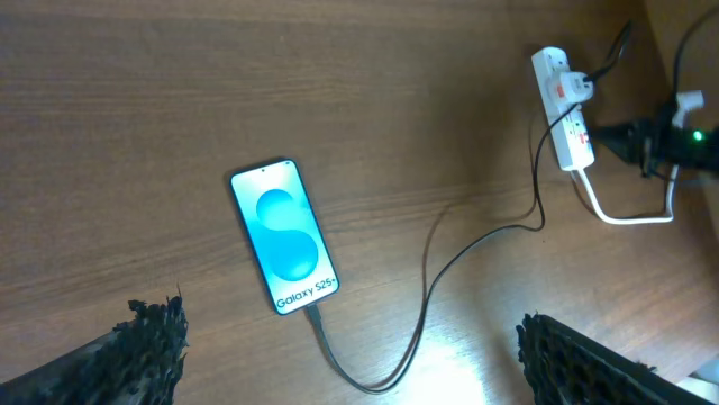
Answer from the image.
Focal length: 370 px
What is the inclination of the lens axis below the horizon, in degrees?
64°

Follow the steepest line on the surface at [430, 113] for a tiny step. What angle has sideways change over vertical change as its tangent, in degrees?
90°

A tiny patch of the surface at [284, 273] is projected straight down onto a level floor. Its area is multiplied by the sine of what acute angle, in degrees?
87°

